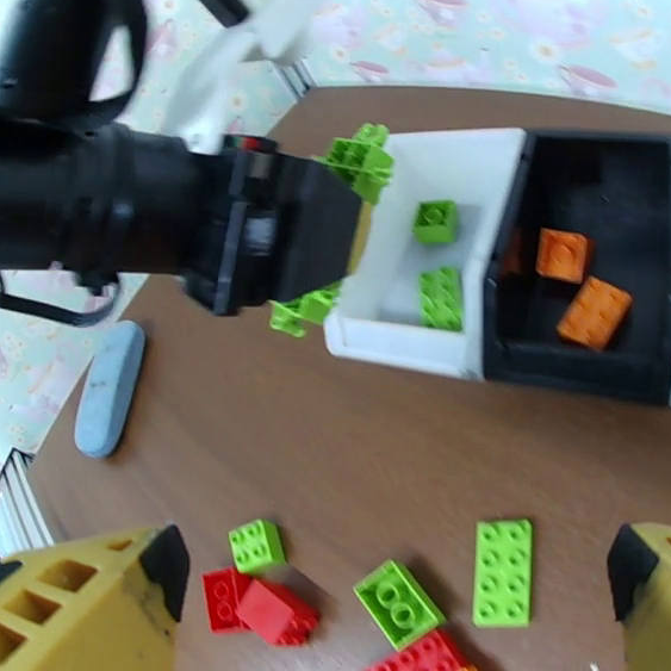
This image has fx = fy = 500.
Rejecting the object shown lower in the frame, which of the small green brick located at (392, 596) or the small green cube located at (435, 219) would be chosen?
the small green cube

Suppose the robot is aiming for the red block located at (273, 612) but is positioned above the small green cube located at (435, 219) by mistake. To fix this, should it move left or right?
left

Suppose the red studded plastic brick located at (433, 652) and the red block located at (273, 612) swapped positions. From the camera's view, which side of the red block located at (273, 612) would the red studded plastic brick located at (433, 652) sit on, right or left?
left

Advising a photographer using on-camera flash on two matching objects: which risks being overexposed, the small green cube located at (435, 219) or the red block located at (273, 612)?
the red block

If a banner gradually covered the image from the bottom up, which of the small green cube located at (435, 219) or the red block located at (273, 612) would be hidden first?
the red block

